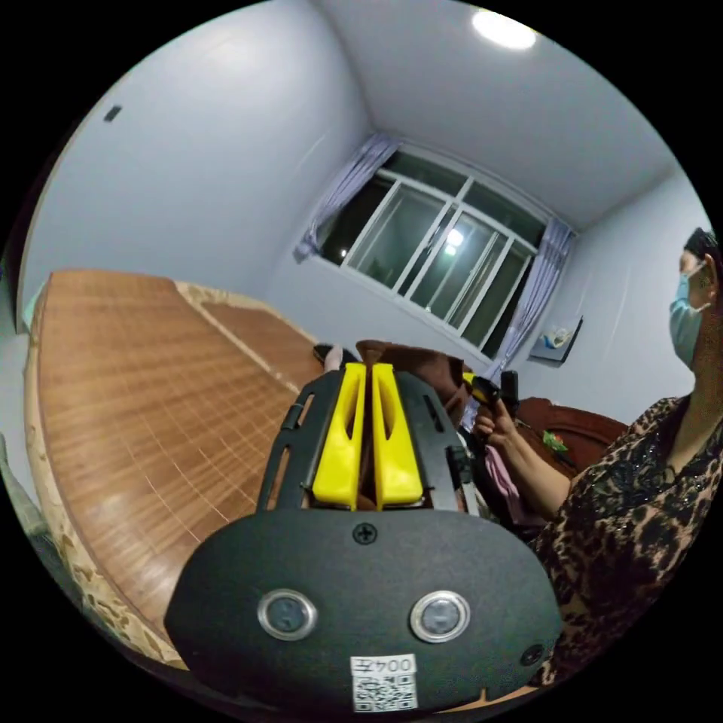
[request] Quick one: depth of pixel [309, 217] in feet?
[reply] 8.1
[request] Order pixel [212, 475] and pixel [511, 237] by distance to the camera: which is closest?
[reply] pixel [212, 475]
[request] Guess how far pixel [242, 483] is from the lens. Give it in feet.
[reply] 1.3
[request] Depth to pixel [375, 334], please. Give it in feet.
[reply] 8.6
